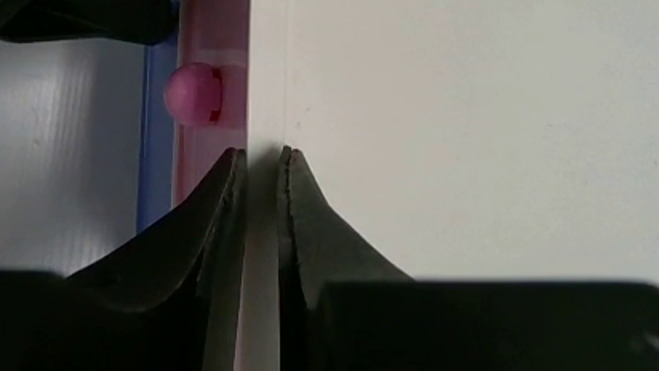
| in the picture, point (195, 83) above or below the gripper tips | above |
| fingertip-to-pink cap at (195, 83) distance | 3.9 cm |
